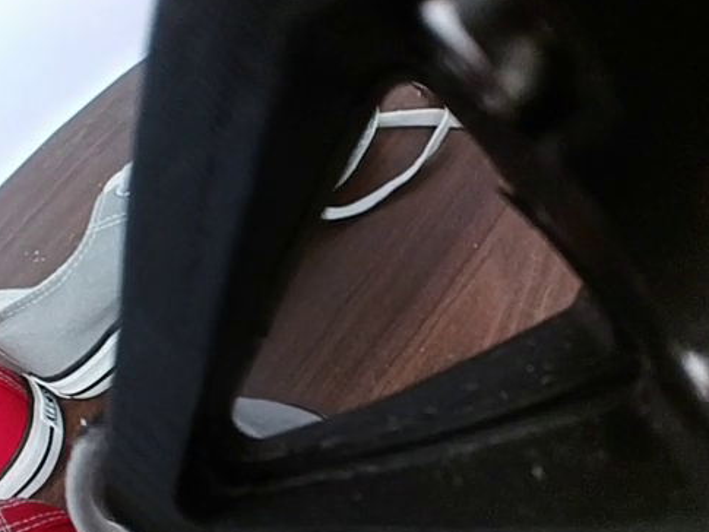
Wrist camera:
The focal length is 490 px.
Please tell me the depth of the spot at pixel (x=114, y=161) as seen from the camera.
around 35.0 cm
Of the spot at pixel (x=472, y=165) and the spot at pixel (x=53, y=361), which has the smaller depth?
the spot at pixel (x=53, y=361)
What distance is there between the spot at pixel (x=472, y=165) and the spot at pixel (x=37, y=24)?
around 42.3 cm
Give me the range from the camera to the spot at pixel (x=436, y=323).
around 21.8 cm
Where along the depth axis is the spot at pixel (x=342, y=361), counting from the camera?
around 21.5 cm
If you measured from the camera, would the spot at pixel (x=37, y=24) or the spot at pixel (x=418, y=244) be closer?
the spot at pixel (x=418, y=244)
How far is the spot at pixel (x=114, y=161) to the spot at pixel (x=418, y=244)?
around 25.4 cm
how far between the spot at pixel (x=436, y=323) and the spot at pixel (x=53, y=361)
around 18.0 cm
